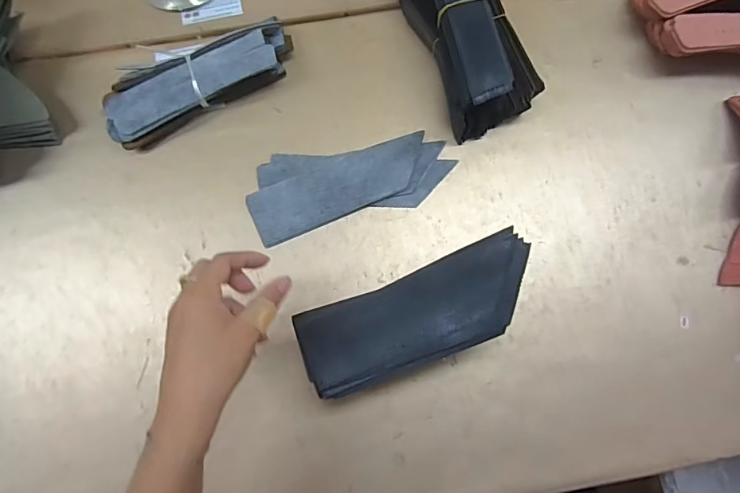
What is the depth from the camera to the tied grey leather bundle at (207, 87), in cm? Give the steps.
Edges: (106, 128), (287, 34)
True size across the view ≈ 22.1 cm
Size in the image = √((287 − 106)² + (128 − 34)²) = 204 px
Focal length ≈ 480 px
Distance = focal length × true size / size in the image = 480 × 22.1 / 204 = 52.0 cm
